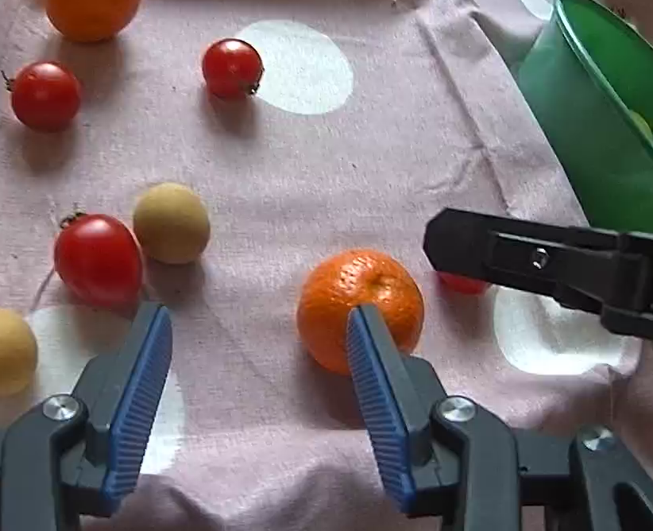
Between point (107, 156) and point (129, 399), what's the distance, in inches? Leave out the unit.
5.1
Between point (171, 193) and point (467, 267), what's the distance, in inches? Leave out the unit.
3.9
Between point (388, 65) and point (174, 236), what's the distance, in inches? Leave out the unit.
6.8
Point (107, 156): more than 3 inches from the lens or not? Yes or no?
Yes.
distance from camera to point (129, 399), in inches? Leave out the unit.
3.2
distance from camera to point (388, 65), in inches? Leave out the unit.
10.4
